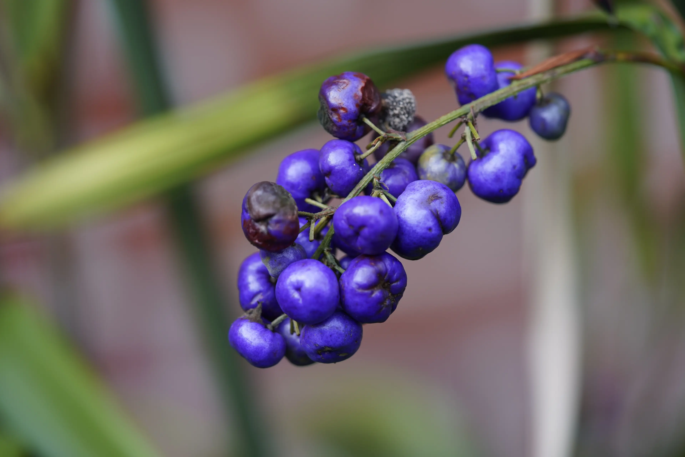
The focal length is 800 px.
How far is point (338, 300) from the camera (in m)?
0.11
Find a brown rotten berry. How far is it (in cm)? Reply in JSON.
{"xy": [270, 216], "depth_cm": 10.1}
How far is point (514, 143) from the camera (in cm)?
11.5
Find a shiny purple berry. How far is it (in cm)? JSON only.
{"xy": [424, 218], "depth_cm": 10.4}
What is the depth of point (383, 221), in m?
0.10
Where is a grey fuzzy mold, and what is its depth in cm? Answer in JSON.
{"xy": [397, 109], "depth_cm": 11.6}
